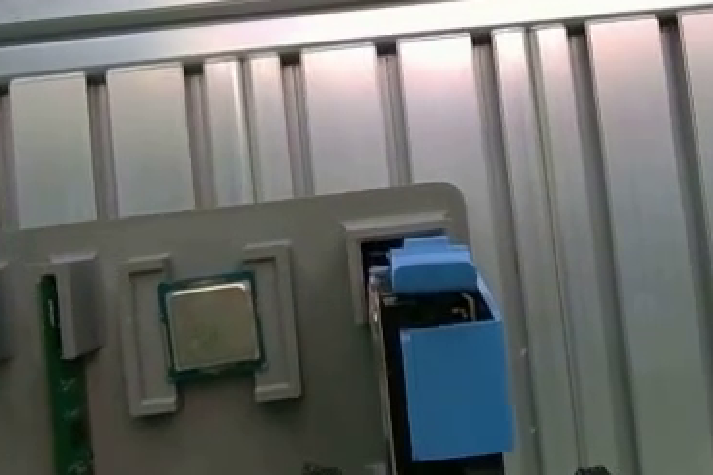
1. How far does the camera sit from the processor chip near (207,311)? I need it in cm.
28.2
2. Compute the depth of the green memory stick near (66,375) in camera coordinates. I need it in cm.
27.7
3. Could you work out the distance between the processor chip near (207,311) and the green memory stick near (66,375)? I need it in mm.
56
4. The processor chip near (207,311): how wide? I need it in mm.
33
